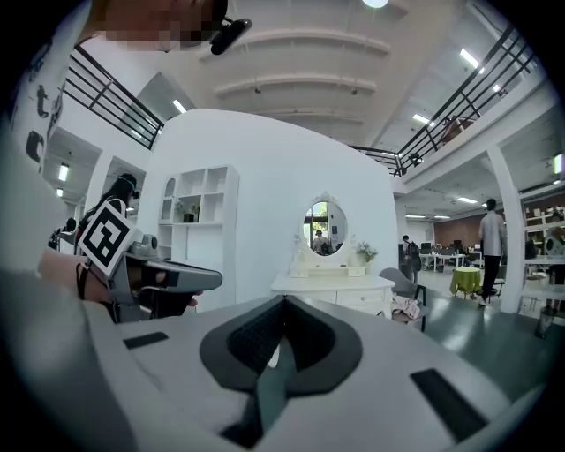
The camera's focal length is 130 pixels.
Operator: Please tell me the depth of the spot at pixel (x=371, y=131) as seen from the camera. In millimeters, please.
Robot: roughly 3532 mm
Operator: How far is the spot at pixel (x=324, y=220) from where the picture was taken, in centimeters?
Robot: roughly 135.8 cm
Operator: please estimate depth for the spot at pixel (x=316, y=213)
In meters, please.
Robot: roughly 1.362 m
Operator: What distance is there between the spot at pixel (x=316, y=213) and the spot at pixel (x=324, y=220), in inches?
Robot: roughly 4.4 in
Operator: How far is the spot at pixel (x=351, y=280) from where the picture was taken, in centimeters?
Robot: roughly 103.8 cm
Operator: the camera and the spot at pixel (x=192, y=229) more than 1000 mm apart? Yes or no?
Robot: yes
